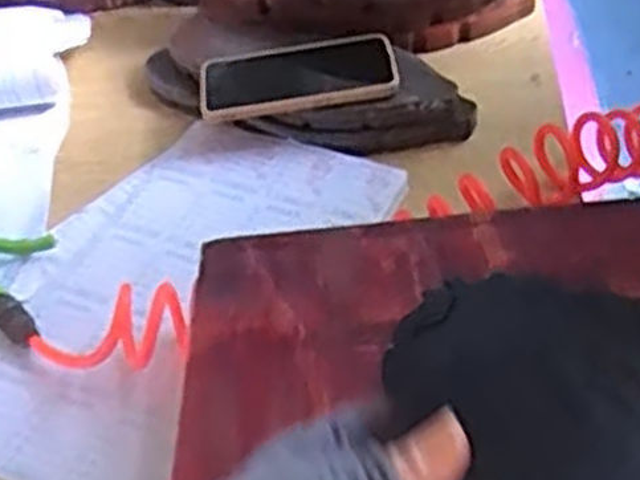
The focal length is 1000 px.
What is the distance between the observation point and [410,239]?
63.0 cm

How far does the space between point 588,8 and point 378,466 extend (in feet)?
6.985

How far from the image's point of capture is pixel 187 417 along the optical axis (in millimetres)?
562

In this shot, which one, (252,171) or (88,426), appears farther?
(252,171)

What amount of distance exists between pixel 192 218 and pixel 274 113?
111 mm

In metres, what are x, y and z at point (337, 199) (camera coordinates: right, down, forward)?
(0.014, -0.032, 0.791)

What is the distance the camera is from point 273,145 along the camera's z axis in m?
0.830

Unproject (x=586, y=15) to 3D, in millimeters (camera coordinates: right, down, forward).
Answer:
(604, -509, 2233)

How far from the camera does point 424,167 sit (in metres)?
0.843

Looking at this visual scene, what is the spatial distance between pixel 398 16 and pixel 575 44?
1223mm

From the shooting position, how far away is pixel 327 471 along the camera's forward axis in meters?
0.341

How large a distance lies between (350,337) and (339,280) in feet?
0.145

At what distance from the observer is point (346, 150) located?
2.741 feet

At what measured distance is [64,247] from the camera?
78.9 centimetres

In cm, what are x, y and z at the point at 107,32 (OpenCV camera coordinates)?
(-21.7, -21.2, 102.4)

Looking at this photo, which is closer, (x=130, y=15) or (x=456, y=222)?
(x=456, y=222)

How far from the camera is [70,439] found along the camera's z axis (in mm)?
649

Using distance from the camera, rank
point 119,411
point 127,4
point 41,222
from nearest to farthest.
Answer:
1. point 119,411
2. point 41,222
3. point 127,4

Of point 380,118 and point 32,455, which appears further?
point 380,118

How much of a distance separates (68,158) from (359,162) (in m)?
0.263

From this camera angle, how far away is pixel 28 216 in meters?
0.817

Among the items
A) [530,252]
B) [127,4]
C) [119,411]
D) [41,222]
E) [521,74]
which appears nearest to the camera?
[530,252]

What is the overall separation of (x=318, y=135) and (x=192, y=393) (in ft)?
1.045
